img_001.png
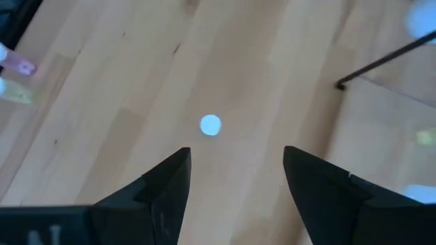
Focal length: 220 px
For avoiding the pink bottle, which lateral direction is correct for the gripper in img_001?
right
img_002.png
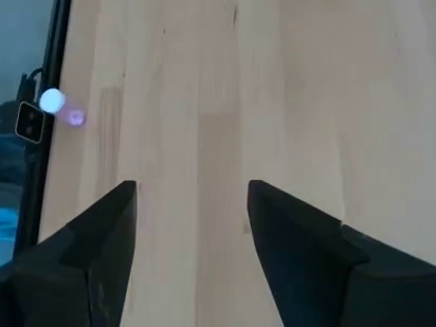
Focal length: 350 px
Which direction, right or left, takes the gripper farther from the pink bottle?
right
